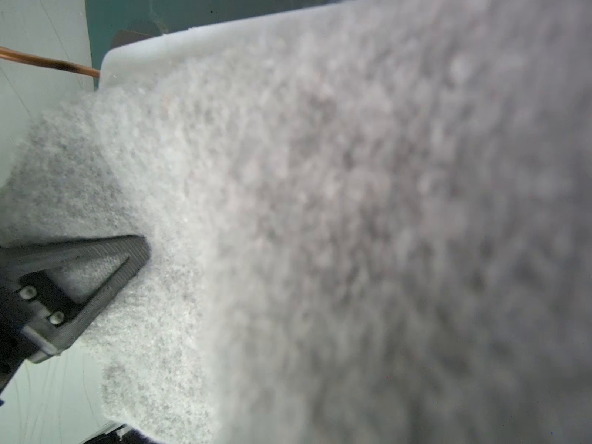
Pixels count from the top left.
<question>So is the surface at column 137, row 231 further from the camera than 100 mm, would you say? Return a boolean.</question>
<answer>true</answer>
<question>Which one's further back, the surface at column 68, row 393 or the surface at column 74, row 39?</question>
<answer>surface at column 68, row 393</answer>
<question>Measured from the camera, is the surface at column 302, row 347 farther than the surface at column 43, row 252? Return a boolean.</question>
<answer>false</answer>
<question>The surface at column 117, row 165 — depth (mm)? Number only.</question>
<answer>146</answer>
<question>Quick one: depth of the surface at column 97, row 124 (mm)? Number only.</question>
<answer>140</answer>
